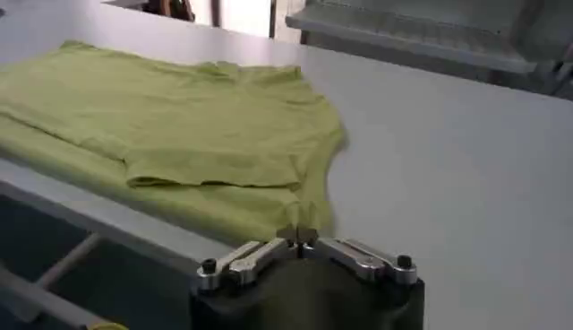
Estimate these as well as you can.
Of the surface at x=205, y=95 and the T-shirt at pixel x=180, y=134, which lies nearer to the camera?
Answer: The T-shirt at pixel x=180, y=134.
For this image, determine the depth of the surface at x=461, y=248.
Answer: Around 263 mm.
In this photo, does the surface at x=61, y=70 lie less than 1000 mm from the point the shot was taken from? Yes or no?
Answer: Yes.
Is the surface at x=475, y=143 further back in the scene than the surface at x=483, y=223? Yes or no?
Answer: Yes.
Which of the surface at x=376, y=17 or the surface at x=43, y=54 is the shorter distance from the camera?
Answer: The surface at x=43, y=54.
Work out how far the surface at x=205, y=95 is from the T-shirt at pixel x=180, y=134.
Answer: Around 107 mm.
